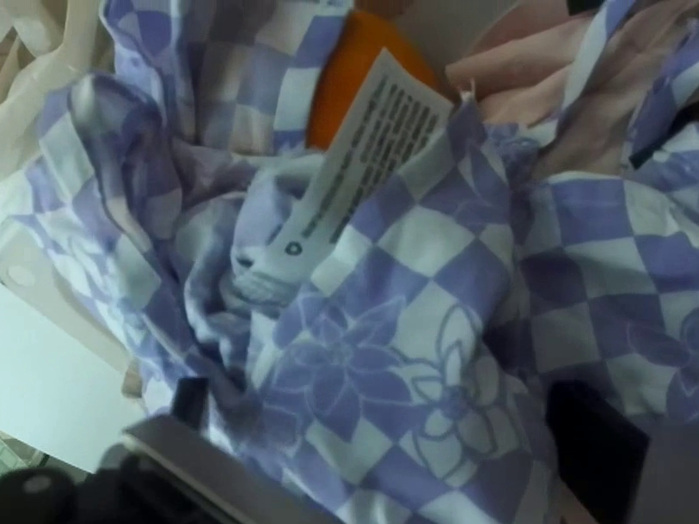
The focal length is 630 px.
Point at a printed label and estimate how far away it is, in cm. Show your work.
Pixel: (353, 163)
Opposite edges: (275, 303), (417, 80)
Apparent span = sqrt((417 - 275)**2 + (303 - 80)**2) = 264 px
True span ~ 5.7 cm
Depth = focal length * true span / apparent span = 630 * 5.7 / 264 = 13.6 cm
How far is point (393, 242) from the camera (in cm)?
13.0
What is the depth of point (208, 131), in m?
0.16
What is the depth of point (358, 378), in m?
0.13
